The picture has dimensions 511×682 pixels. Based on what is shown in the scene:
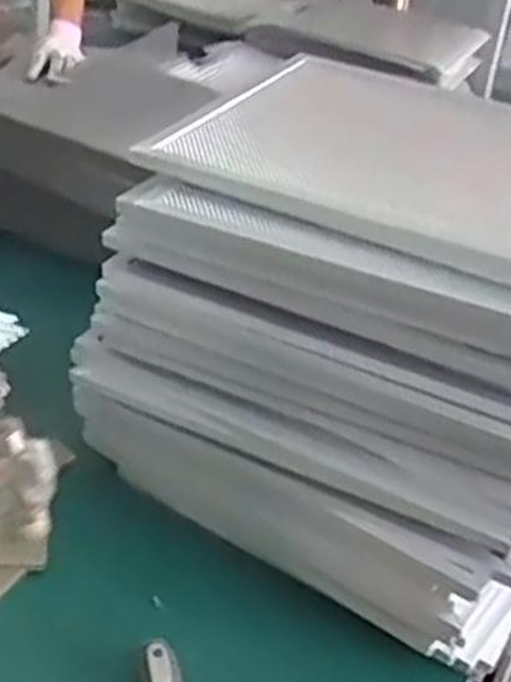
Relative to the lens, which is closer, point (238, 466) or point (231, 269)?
point (231, 269)

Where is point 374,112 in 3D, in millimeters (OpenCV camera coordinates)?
(98, -189, 790)

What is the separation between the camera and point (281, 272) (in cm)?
58.8

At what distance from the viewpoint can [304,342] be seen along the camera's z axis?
601mm

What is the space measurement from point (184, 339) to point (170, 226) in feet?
0.280

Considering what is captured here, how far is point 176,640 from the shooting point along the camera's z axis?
2.353 ft

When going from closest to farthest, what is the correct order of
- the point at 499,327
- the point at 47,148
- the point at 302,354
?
1. the point at 499,327
2. the point at 302,354
3. the point at 47,148

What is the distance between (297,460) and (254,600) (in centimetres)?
15.3

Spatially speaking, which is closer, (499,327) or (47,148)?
(499,327)

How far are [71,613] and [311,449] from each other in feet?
0.737

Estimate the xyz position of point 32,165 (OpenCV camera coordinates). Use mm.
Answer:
(-239, -188, 1023)

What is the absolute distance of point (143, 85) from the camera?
1.323 meters

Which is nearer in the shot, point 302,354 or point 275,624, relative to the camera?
point 302,354

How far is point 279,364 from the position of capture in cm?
62.1

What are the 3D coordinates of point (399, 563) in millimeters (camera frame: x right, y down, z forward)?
(95, 146, 639)

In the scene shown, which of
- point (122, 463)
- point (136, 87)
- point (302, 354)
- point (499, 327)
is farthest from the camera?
point (136, 87)

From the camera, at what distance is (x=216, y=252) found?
1.968 ft

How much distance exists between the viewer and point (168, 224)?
23.68 inches

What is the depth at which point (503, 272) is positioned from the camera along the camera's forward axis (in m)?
0.547

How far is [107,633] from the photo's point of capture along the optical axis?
70.6 cm

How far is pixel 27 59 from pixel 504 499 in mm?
1230

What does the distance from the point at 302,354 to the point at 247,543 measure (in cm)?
21.2

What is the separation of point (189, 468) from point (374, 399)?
192 mm
